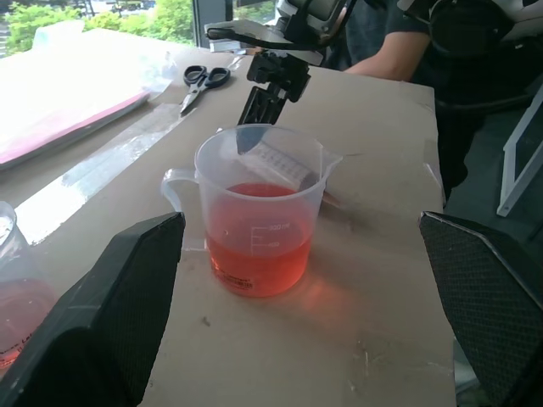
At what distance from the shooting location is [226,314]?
23.5cm

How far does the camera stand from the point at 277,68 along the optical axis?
0.942 feet

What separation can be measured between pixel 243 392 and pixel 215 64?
54.7 centimetres

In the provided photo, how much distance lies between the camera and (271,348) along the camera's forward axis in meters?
0.22

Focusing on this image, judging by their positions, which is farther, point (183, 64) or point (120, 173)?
point (183, 64)

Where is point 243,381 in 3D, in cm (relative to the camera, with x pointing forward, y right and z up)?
(20.1, -1.8, -10.6)

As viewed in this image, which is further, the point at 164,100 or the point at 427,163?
the point at 164,100

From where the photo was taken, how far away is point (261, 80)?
0.965ft

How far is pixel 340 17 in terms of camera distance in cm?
27.1

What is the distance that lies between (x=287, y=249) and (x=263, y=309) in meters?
0.05

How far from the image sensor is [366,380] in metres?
0.21

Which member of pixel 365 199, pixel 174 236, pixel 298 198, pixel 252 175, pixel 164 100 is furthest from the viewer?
pixel 164 100

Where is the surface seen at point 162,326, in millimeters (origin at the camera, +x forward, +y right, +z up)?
(79, -26, -29)

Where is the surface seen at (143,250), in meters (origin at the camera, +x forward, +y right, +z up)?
(0.072, -0.028, -0.010)

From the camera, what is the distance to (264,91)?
30.3 centimetres

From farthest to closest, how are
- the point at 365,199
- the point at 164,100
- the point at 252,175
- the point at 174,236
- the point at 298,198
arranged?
the point at 164,100, the point at 365,199, the point at 252,175, the point at 298,198, the point at 174,236

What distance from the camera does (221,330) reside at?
0.742 ft

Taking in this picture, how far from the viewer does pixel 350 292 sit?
25.5cm

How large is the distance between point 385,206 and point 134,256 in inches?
11.75

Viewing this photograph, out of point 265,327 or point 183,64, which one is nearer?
point 265,327

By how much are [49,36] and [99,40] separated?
8.8 centimetres

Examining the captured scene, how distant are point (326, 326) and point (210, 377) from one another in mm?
82

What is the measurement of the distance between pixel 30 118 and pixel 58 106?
40 millimetres
